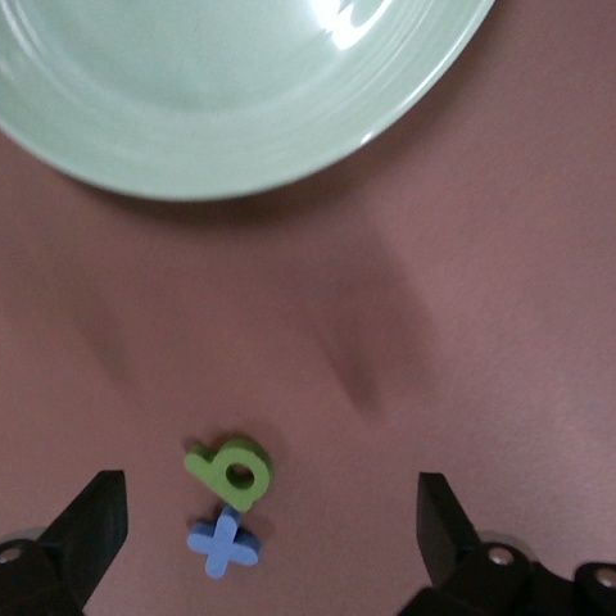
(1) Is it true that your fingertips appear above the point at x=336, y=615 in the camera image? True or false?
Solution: True.
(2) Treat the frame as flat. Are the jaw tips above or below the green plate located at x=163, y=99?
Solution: Below.
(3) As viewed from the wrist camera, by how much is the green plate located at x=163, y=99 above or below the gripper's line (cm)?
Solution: Up by 13.5 cm.
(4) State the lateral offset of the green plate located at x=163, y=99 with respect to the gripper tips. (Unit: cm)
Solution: Left by 3.8 cm.
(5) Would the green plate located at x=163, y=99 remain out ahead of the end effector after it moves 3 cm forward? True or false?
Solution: False.
